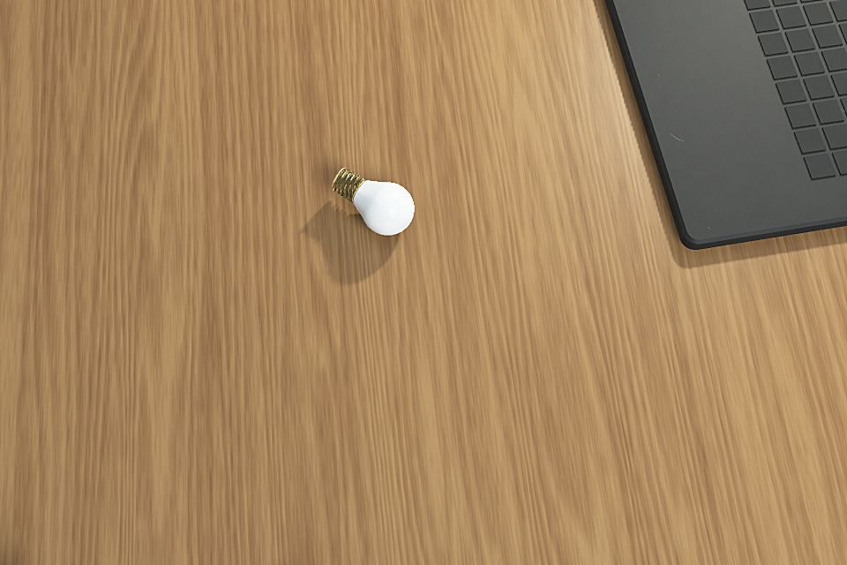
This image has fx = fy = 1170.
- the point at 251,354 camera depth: 687 mm
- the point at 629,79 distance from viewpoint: 775 mm
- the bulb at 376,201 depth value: 698 mm
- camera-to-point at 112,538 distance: 639 mm
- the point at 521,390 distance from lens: 683 mm
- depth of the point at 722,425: 677 mm
